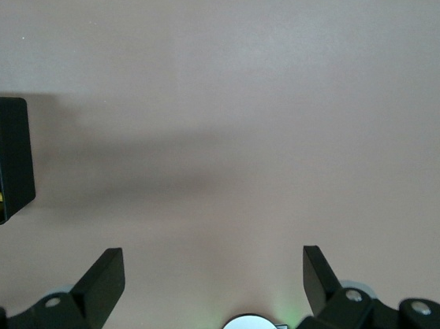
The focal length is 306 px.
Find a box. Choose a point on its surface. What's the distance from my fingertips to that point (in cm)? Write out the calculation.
Where the fingertips would meet: pixel (213, 252), depth ≈ 16.4 cm
Box: pixel (15, 156), depth ≈ 58.1 cm
Ahead = object depth − fingertip depth = 58.1 − 16.4 = 41.7 cm
Right of the fingertips ≈ -40.9 cm
Down from the fingertips ≈ -3.1 cm
Total distance = √(ahead² + right² + down²) = √(41.7² + (-40.9)² + (-3.1)²) = 58.5 cm
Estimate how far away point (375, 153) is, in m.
0.637
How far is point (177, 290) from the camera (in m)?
0.710
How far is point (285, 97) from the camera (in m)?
0.616
